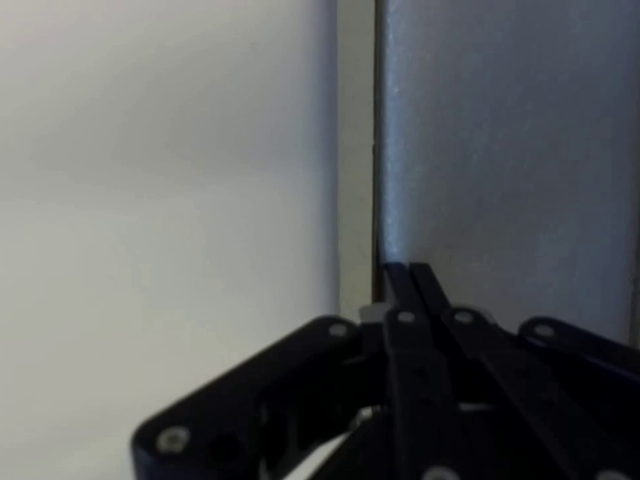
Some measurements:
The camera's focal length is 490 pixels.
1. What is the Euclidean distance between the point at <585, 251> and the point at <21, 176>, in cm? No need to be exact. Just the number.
22
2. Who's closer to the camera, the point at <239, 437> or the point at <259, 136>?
point at <239, 437>
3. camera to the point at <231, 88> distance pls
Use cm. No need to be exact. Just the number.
20
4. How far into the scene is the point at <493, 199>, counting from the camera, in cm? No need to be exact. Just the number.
19
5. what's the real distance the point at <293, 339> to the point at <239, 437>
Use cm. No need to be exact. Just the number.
3
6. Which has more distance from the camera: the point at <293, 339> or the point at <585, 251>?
point at <585, 251>
